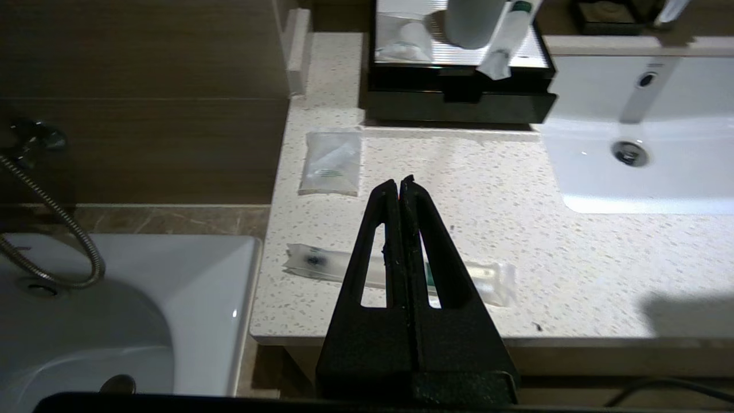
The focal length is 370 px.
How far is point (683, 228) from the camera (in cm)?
38.0
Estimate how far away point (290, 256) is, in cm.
36.1
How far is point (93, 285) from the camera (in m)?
0.62
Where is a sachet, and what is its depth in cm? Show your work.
Location: (332, 163)
Edges: (304, 161), (360, 165)
Apparent size = √((360 - 304)² + (165 - 161)²) = 56 px
Physical size ≈ 6.1 cm
Depth = focal length · physical size / apparent size = 370 · 6.1 / 56 = 40.3 cm
